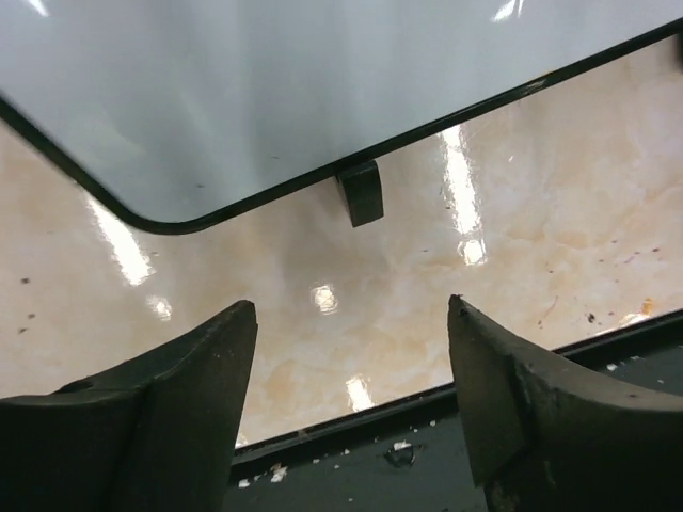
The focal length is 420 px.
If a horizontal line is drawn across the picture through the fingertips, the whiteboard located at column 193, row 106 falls above it.
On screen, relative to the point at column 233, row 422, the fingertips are higher.
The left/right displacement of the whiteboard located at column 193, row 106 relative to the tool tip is 42 millimeters to the left.
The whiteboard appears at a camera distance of 111 millimeters.
